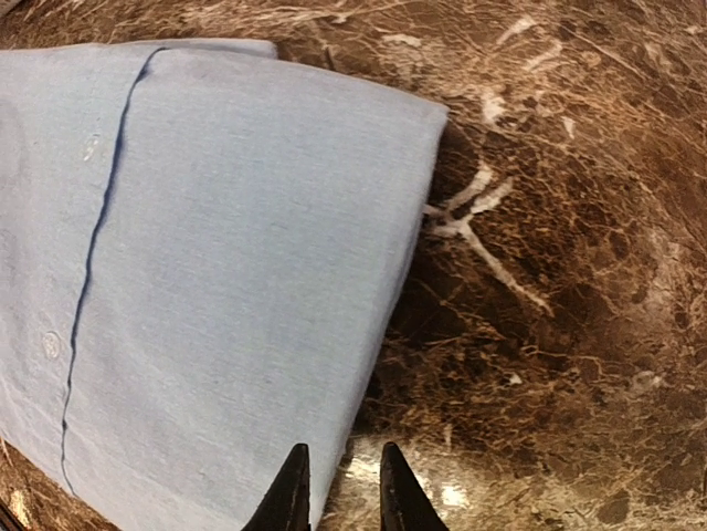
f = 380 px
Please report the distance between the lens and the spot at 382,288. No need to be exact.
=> 0.12 meters
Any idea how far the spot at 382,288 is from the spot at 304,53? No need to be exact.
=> 0.11 meters
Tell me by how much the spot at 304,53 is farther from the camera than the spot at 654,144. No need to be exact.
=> 0.04 meters
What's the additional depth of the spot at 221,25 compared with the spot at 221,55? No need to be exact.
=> 0.02 meters
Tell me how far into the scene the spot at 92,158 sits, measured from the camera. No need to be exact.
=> 0.15 meters
